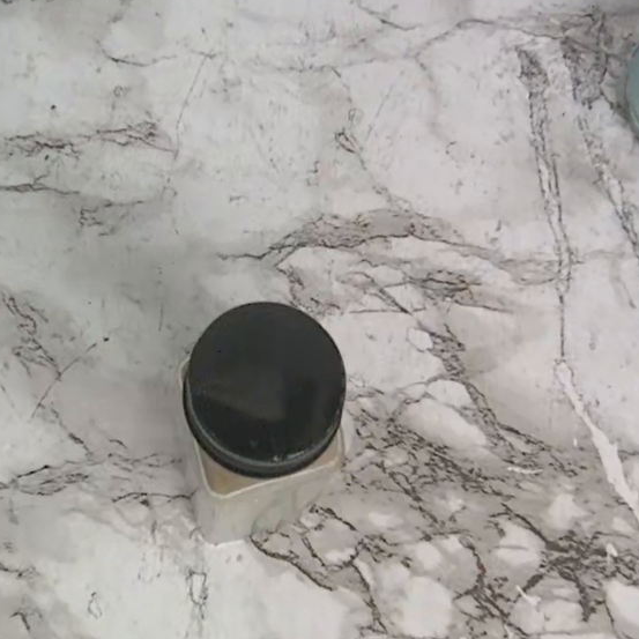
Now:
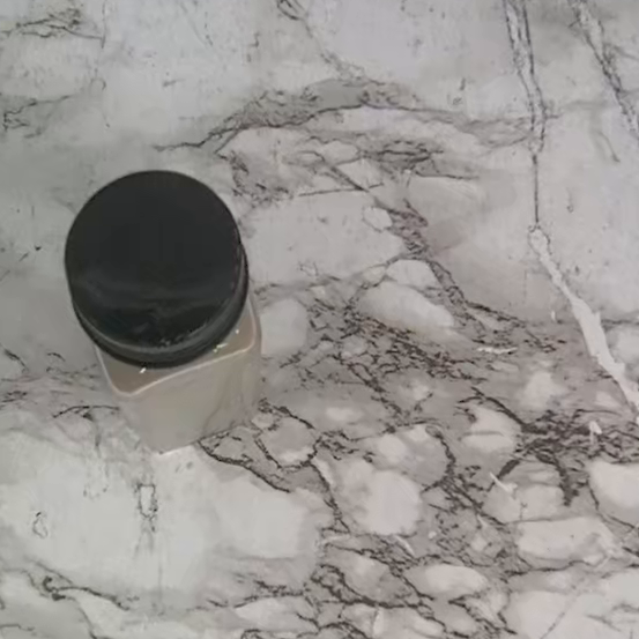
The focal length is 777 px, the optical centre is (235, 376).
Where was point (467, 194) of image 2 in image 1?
[501, 325]
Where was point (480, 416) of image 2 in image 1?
[508, 531]
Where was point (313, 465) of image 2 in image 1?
[355, 565]
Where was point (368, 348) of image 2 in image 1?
[408, 459]
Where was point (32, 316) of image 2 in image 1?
[98, 403]
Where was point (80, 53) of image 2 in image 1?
[154, 163]
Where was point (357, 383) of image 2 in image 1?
[397, 491]
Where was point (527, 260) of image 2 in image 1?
[553, 390]
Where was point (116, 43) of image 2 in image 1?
[187, 157]
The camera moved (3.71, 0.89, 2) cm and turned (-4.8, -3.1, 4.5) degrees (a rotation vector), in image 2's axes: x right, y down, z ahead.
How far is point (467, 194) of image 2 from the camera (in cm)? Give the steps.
Same point in image 1: (501, 325)
Lens distortion: small, but non-square pixels can throw off triangulation
Depth ≈ 29.4 cm
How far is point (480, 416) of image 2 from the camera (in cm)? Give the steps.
Same point in image 1: (508, 531)
Lens distortion: small, but non-square pixels can throw off triangulation
Depth ≈ 27.4 cm
